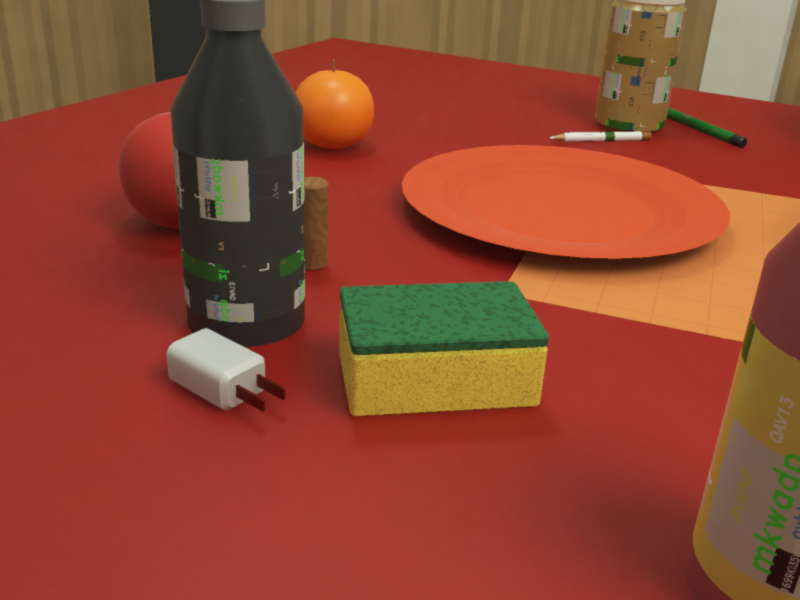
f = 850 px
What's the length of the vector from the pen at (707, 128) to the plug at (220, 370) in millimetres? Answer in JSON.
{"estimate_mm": 648}
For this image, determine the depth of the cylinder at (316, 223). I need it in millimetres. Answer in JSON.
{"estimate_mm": 523}
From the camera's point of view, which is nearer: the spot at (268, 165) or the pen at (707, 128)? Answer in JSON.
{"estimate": "spot at (268, 165)"}
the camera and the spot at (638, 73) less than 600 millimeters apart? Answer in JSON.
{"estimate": false}
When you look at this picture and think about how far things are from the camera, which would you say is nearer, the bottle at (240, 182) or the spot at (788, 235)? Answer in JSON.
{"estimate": "spot at (788, 235)"}
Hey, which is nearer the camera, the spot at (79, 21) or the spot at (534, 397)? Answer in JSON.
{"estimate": "spot at (534, 397)"}
